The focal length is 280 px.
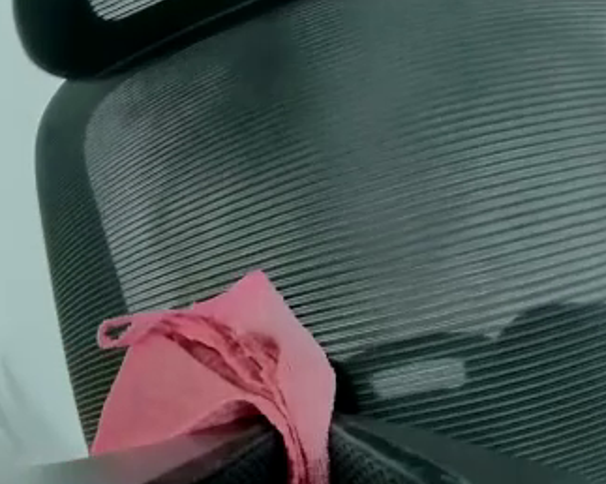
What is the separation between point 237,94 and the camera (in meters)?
0.163

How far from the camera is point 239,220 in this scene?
158 millimetres

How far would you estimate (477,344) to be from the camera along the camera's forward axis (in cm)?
10.7

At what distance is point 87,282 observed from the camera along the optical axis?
18.3cm

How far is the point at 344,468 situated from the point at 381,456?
0.023m

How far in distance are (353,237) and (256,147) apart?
3.02 inches

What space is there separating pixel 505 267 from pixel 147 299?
0.200 metres

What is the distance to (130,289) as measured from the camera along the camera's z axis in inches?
6.77

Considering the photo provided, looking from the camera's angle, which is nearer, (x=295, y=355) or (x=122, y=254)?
(x=295, y=355)

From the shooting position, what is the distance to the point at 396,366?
116 mm

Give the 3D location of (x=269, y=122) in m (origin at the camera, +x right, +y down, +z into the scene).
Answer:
(-0.019, -0.068, 0.157)

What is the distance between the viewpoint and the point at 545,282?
0.102 meters

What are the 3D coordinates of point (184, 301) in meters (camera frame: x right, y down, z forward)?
(-0.069, 0.034, 0.157)

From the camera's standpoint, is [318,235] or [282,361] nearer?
[282,361]

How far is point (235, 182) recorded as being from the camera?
16.1 centimetres

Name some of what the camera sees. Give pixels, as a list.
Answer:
- cloth (229,398)

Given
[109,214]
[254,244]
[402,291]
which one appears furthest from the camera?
[109,214]

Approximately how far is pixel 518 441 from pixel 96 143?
0.345 m
